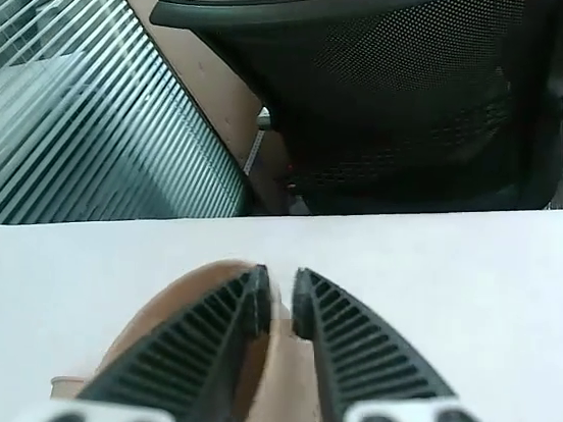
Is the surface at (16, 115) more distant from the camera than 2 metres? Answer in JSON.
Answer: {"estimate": false}
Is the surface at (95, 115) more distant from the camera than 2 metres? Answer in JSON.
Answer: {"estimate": false}
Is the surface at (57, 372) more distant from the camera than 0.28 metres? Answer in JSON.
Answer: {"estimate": true}
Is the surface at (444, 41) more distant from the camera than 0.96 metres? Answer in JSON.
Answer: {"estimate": false}
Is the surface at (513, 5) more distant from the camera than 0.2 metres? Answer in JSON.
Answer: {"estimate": true}
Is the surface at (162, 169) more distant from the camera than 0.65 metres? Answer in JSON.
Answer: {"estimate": true}
